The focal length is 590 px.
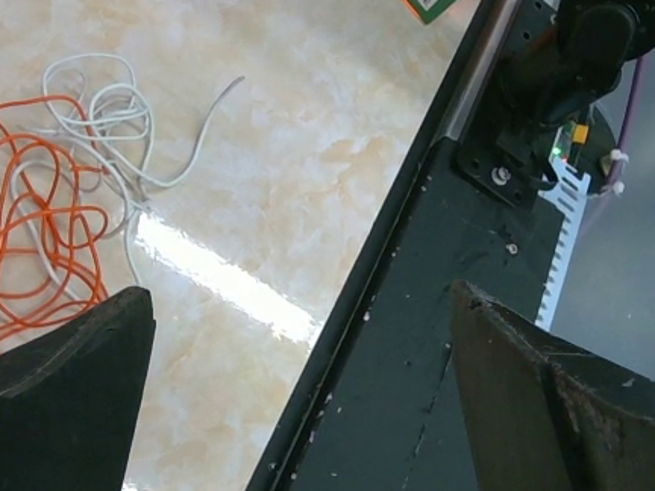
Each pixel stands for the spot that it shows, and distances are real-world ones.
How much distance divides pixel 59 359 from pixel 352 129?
31.9cm

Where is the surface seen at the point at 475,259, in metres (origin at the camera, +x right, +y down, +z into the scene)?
(0.099, 0.009, 0.404)

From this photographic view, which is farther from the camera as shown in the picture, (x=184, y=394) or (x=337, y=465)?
(x=337, y=465)

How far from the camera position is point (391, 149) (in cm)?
40.3

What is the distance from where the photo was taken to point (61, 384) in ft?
0.30

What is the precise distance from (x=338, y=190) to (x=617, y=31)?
0.607 ft

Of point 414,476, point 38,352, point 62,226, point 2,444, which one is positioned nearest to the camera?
point 2,444

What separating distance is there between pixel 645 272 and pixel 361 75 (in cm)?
27.3

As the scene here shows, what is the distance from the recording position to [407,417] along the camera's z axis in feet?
1.16

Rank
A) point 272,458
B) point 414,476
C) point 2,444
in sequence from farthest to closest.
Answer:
point 414,476 → point 272,458 → point 2,444

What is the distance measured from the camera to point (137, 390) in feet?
0.44

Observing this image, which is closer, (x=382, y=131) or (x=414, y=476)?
(x=414, y=476)

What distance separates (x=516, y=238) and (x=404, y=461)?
0.17 m

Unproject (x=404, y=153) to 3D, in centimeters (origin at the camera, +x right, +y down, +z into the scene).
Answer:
(5.2, -6.3, 40.7)

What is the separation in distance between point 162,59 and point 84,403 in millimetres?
284

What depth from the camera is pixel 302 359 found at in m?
0.34

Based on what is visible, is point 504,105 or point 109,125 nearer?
point 109,125

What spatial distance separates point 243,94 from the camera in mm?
363

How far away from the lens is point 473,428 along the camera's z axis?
13.0 centimetres

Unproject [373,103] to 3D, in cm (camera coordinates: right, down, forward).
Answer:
(3.1, -9.8, 40.6)

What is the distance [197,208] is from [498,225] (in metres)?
0.21

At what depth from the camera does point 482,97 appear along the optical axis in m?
0.44

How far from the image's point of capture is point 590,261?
17.87 inches
